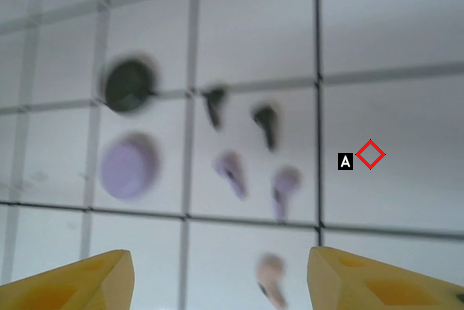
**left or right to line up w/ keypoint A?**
right

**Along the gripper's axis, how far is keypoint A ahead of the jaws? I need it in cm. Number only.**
10.9

